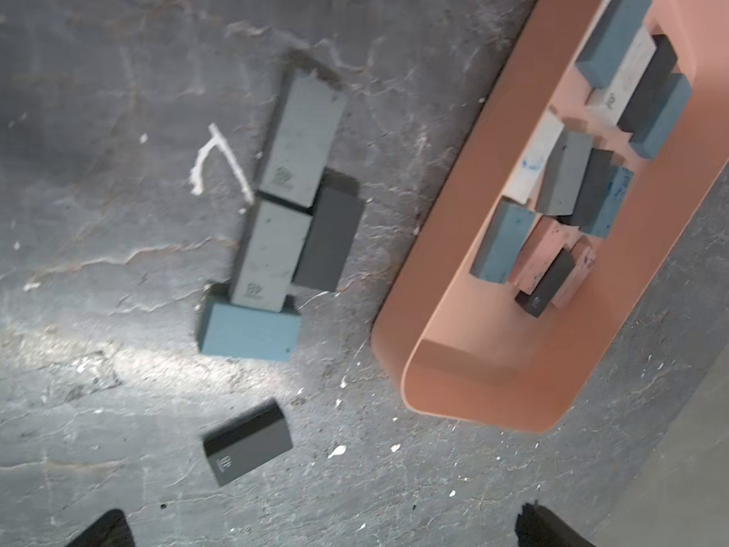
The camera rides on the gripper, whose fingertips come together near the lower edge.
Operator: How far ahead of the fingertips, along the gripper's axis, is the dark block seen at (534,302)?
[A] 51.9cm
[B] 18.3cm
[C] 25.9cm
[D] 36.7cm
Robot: [B]
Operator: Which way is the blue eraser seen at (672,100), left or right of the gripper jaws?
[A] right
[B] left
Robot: [A]
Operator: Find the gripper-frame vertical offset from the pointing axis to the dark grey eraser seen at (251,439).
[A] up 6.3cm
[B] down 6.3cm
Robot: [B]
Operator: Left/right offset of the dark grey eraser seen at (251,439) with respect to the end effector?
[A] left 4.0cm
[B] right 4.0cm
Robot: [A]
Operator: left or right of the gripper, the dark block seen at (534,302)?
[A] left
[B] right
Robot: [B]
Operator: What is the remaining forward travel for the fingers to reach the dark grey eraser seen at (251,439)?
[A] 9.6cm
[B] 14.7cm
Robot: [A]
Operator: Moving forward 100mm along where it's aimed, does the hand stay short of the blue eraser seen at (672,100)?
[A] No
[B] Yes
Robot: [B]
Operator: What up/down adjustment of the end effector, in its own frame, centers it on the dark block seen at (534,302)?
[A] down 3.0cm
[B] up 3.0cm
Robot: [A]
